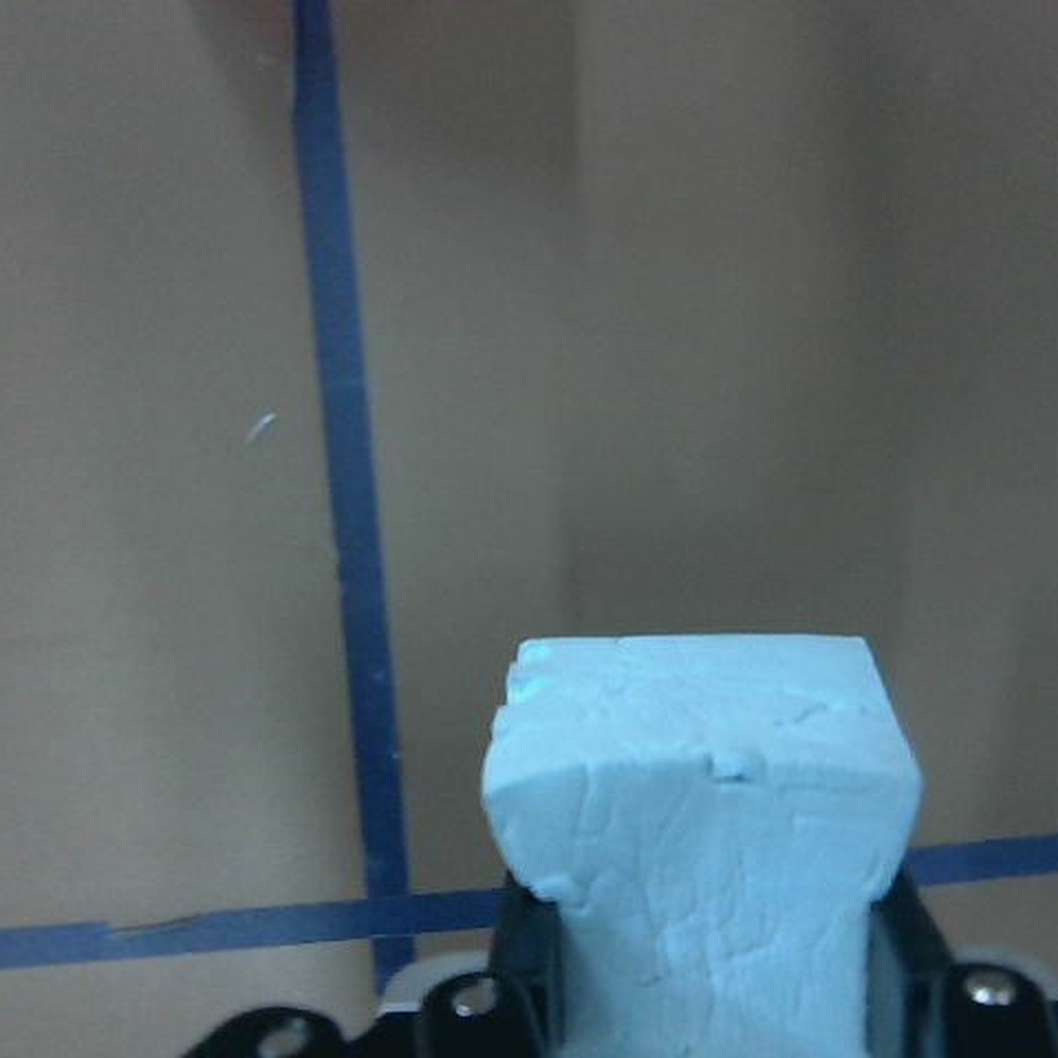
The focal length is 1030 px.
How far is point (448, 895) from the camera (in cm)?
24.8
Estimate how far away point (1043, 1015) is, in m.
0.108
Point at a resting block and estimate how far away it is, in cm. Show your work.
Location: (706, 794)
Edges: (499, 846), (904, 846)
Apparent size = 904 − 499 = 405 px
True size ≈ 5.3 cm
Depth = focal length × true size ÷ apparent size = 1030 × 5.3 ÷ 405 = 13.5 cm
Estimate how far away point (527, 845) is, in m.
0.135
